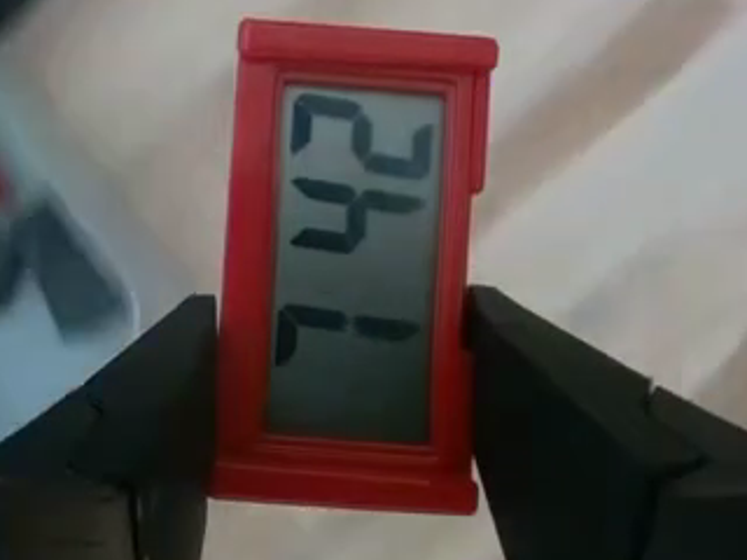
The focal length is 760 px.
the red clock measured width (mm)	31
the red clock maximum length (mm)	60
